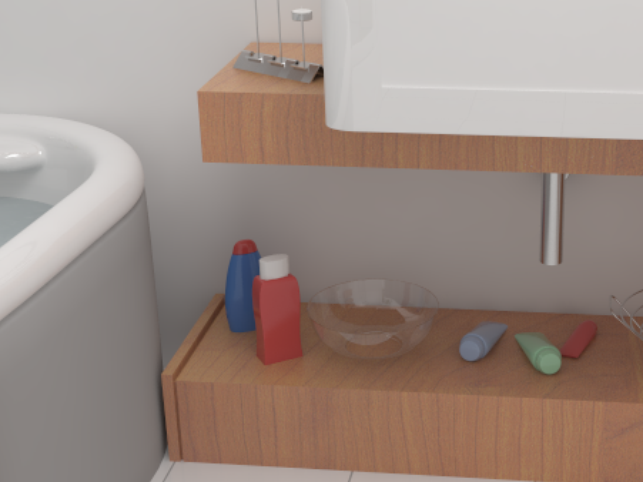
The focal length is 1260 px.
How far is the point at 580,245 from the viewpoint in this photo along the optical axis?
2446 mm

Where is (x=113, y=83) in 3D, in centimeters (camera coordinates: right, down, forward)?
(-40, -31, 252)

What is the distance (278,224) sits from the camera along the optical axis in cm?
256

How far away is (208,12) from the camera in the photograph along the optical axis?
242 centimetres

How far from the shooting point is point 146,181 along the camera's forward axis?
2.58 m

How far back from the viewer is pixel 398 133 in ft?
6.75

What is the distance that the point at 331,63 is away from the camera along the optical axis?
1.85 meters

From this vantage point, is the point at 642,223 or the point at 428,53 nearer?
the point at 428,53

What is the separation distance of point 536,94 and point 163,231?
1051 mm

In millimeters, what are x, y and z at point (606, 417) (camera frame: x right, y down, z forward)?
(497, 308, 2175)

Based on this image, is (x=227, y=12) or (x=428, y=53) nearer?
(x=428, y=53)

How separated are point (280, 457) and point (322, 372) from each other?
6.9 inches

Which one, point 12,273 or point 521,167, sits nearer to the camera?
point 12,273

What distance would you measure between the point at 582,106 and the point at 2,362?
88 cm

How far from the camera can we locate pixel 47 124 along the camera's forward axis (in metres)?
2.45

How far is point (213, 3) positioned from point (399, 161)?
57 centimetres

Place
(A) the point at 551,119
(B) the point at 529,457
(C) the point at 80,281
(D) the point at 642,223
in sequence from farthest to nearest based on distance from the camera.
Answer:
(D) the point at 642,223 → (B) the point at 529,457 → (C) the point at 80,281 → (A) the point at 551,119

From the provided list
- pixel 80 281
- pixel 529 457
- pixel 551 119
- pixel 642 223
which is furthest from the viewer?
pixel 642 223

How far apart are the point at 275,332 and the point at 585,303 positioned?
24.7 inches

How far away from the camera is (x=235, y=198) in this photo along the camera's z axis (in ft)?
8.38

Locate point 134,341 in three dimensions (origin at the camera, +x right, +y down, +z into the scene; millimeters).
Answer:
(-317, 172, 2211)

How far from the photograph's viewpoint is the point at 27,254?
6.14 feet

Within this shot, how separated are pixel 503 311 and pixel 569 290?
139 millimetres
